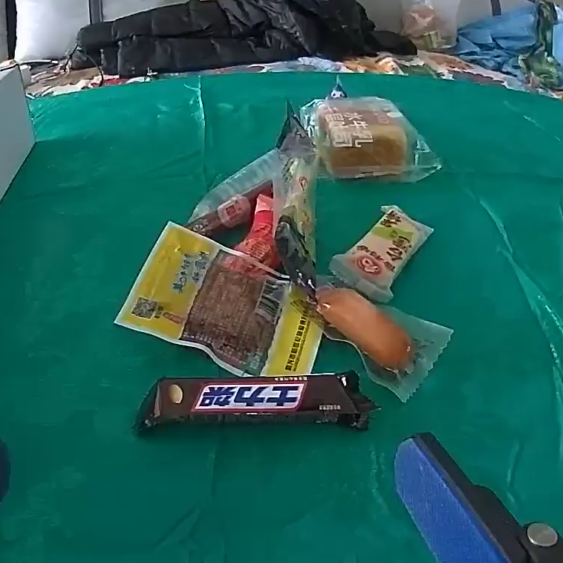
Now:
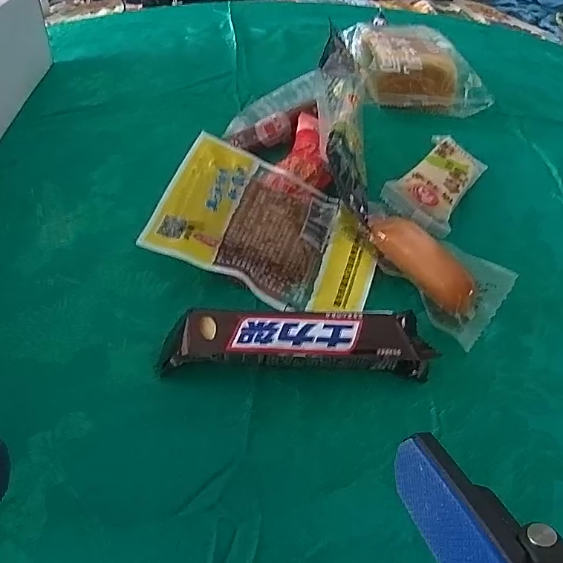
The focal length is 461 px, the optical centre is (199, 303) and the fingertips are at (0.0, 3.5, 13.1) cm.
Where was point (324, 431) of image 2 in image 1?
[278, 476]
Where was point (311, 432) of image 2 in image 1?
[267, 477]
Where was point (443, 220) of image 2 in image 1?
[385, 286]
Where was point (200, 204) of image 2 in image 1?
[167, 287]
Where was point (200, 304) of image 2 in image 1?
[169, 374]
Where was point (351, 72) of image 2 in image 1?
[306, 150]
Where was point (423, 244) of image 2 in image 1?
[364, 311]
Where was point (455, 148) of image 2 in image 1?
[401, 216]
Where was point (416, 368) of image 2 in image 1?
[356, 419]
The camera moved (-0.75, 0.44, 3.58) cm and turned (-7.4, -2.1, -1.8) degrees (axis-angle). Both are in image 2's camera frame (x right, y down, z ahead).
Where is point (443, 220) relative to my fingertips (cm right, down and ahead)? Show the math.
Match in image 1: (385, 286)
Lens distortion: too large to triangulate
Depth by eye ≈ 21.5 cm
Right of the camera ≈ 12.8 cm
Down from the camera ≈ -4.4 cm
From the fingertips = (right, down, depth) − fingertips = (12.8, -4.4, 21.5) − (0.0, 3.5, 13.1) = (12.8, -7.9, 8.4) cm
Would the fingertips close on that exact spot? no
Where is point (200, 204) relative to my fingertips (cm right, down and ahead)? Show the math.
Match in image 1: (167, 287)
Lens distortion: small
With the camera's turn undone = (167, 287) rotated by (7.4, 2.1, 1.8) degrees = (185, 226)
Disparity in y = 226 − 204 = 22 px
Pixels from centre = 226 − 303 = -77 px
Depth = (focal length × move down − pixels from centre × move ahead) ÷ disparity = (461 × 0.44 − (-77) × 3.58) ÷ 22 = (202.84 − (-275.66)) ÷ 22 = 478.5 ÷ 22 = 21.8 cm
Right of the camera = (x − centre x) × depth ÷ focal length = (200 − 199) × 21.8 ÷ 461 = 0.0 cm
Down from the camera = (y − centre y) × depth ÷ focal length = (204 − 303) × 21.8 ÷ 461 = -4.7 cm
From the fingertips = (right, down, depth) − fingertips = (0.0, -4.7, 21.8) − (0.0, 3.5, 13.1) = (0.0, -8.2, 8.7) cm
Would the fingertips close on that exact spot? no
